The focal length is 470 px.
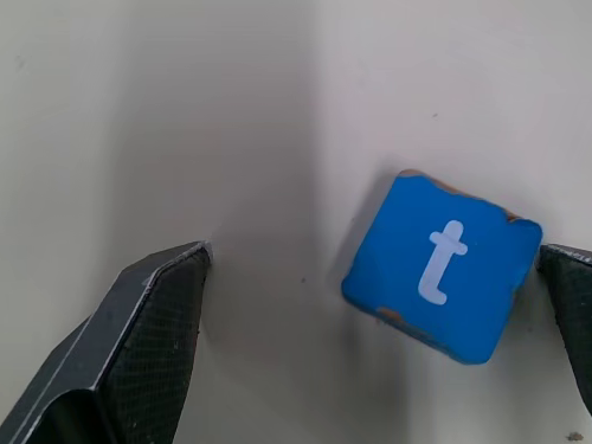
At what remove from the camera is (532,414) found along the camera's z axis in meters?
0.094

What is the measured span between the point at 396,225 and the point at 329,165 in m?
0.024

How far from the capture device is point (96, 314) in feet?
0.220

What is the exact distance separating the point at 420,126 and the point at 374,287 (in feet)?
0.144

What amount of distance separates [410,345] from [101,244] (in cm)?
7.2

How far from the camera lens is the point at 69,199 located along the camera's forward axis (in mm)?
108

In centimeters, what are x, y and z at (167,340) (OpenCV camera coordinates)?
(-2.1, 1.9, 7.5)

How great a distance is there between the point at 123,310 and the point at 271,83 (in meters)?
0.071

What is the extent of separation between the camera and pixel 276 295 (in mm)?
101

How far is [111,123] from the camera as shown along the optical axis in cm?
11.4

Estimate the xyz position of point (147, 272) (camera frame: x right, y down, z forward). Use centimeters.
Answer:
(-2.4, 0.8, 7.6)

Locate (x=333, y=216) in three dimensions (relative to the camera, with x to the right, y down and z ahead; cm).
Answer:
(0.9, -0.1, 10.7)

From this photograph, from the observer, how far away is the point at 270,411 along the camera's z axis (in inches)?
3.69

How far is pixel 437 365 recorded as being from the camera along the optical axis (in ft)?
0.318

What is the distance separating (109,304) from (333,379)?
49 millimetres

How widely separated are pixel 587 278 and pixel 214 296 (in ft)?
0.235

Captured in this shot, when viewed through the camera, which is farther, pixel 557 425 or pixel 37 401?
pixel 557 425

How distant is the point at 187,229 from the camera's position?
0.348 ft

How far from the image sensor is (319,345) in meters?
0.098

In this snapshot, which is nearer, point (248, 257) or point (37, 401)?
point (37, 401)
